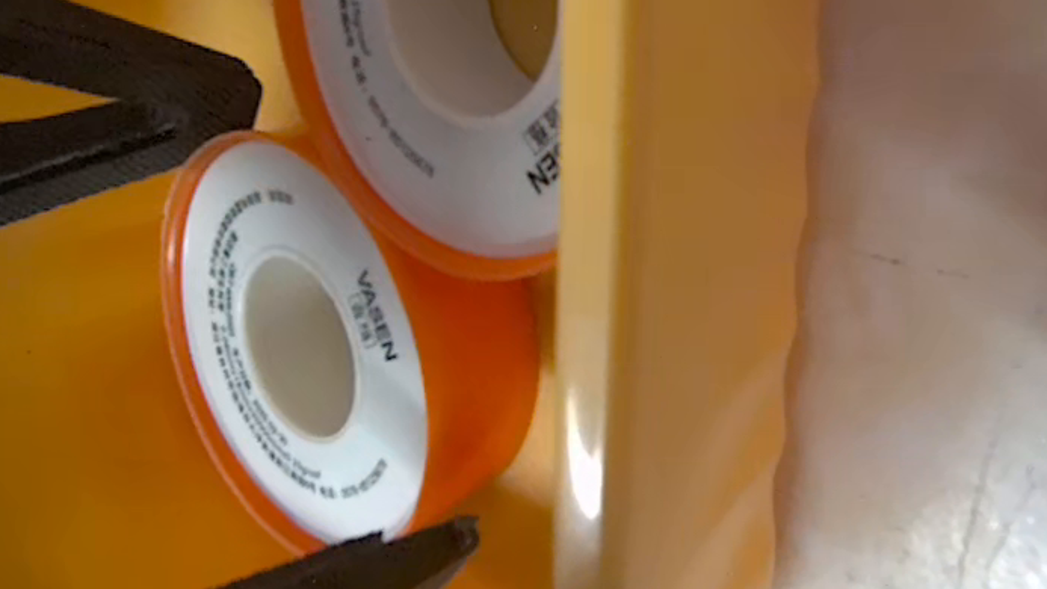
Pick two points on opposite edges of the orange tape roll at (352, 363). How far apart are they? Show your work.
True size: about 7.0 cm
Opposite edges: (164, 257), (496, 475)
Size in pixels = sqrt((496 - 164)^2 + (475 - 257)^2) = 397 px
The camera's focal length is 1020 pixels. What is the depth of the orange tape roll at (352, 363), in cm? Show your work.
Distance = focal length * true size / size in pixels = 1020 * 7.0 / 397 = 18.0 cm
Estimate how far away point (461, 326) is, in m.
0.161
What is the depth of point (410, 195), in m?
0.152
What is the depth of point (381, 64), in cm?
15.0
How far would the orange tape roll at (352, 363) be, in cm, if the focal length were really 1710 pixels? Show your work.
Distance = focal length * true size / size in pixels = 1710 * 7.0 / 397 = 30.2 cm
